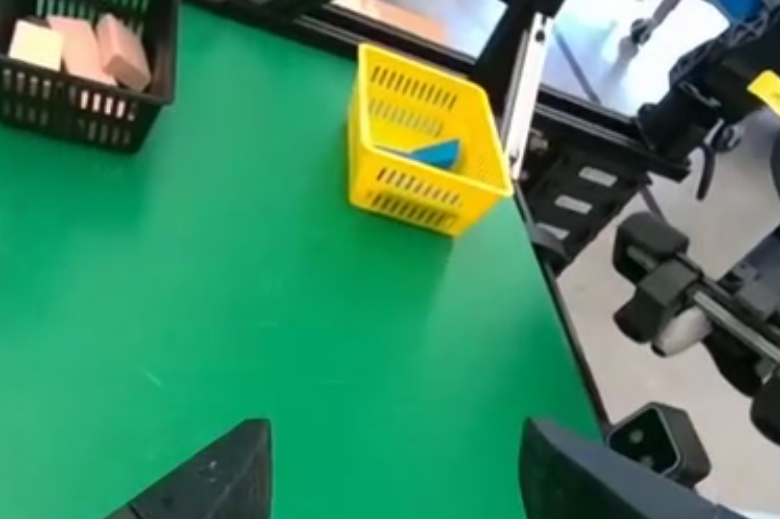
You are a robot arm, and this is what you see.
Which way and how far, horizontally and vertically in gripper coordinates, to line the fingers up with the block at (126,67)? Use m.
0.149 to the left, 0.074 up
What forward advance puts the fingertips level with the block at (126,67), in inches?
15.2
